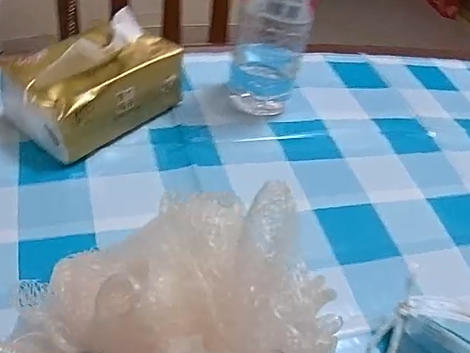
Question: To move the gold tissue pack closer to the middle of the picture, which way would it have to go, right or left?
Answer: right

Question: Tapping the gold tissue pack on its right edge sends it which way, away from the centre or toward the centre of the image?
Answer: away from the centre

